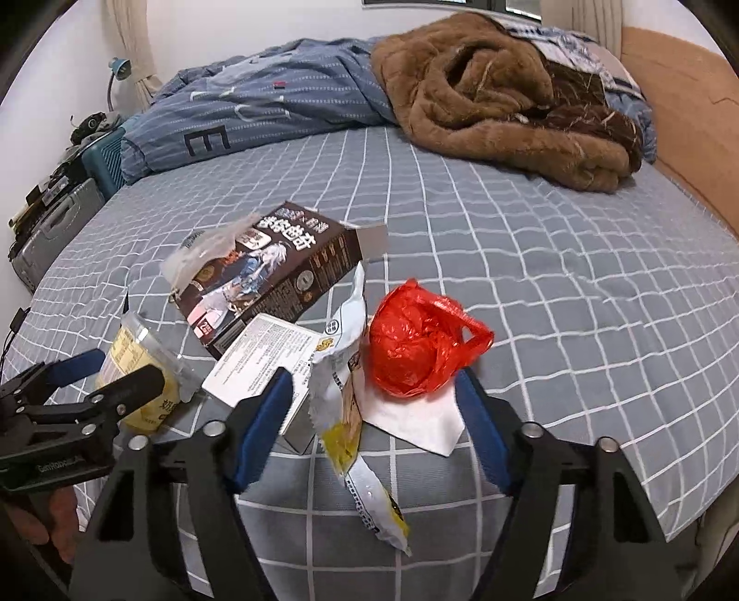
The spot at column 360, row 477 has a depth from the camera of 5.6 inches.
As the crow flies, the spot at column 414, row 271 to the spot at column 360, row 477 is 7.2 inches.
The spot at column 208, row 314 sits 7.3 inches from the camera.
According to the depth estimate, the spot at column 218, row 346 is 7.0 inches from the camera.
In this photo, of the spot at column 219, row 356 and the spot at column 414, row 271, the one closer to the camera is the spot at column 219, row 356.
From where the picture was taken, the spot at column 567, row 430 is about 5.9 inches away.
